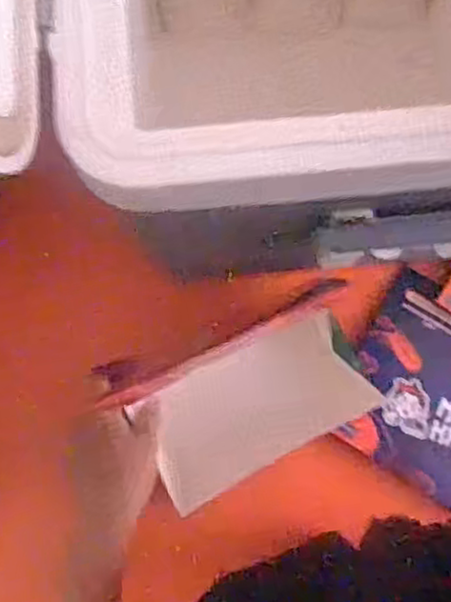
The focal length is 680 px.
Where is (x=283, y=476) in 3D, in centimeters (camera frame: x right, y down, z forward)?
(4.5, 13.4, 56.4)

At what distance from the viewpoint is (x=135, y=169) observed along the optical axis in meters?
0.277

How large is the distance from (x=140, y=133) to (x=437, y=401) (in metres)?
0.406

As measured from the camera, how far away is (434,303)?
1.968ft

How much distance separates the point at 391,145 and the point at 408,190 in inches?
0.94

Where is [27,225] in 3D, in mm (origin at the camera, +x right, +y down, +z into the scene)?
(-178, -69, 604)

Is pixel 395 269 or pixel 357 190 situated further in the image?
pixel 395 269

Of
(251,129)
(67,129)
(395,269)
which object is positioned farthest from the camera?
(395,269)

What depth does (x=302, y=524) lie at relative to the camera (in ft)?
1.835

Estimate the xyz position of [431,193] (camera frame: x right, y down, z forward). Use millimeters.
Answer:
(97, -51, 319)

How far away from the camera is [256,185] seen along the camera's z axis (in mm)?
306

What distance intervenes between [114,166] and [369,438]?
38.6 centimetres

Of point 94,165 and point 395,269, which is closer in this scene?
point 94,165

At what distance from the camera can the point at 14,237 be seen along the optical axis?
60.2cm

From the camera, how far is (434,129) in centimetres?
30.2

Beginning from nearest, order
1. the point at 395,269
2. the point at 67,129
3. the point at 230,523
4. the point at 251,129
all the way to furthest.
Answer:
the point at 67,129
the point at 251,129
the point at 230,523
the point at 395,269

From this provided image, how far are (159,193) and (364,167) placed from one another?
97 mm

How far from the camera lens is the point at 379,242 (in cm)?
59.6

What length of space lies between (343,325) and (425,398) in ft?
0.293

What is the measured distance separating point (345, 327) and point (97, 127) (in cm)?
36.8

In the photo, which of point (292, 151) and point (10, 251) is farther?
point (10, 251)

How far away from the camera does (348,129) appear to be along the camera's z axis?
30.3 cm

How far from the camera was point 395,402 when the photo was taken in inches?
23.18
